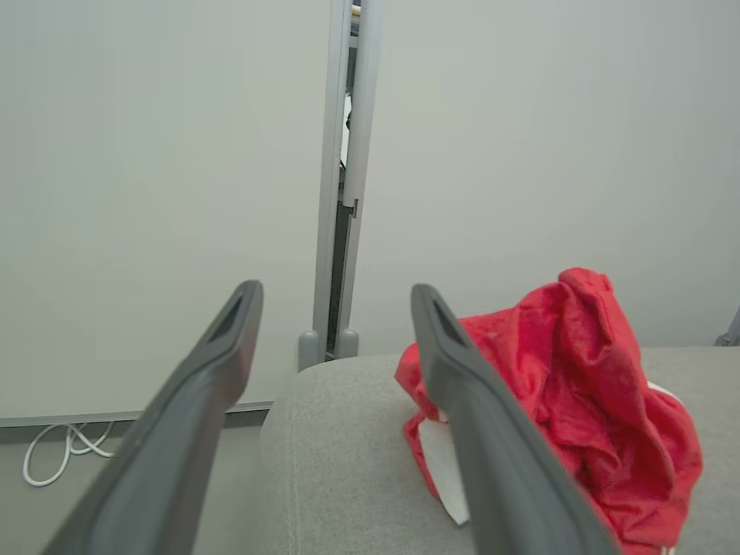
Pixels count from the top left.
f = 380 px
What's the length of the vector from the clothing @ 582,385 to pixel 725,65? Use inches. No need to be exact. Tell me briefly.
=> That's roughly 35 in.
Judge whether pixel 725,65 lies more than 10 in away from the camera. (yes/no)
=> yes
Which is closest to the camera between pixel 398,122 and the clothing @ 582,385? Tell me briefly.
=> The clothing @ 582,385 is closer to the camera.
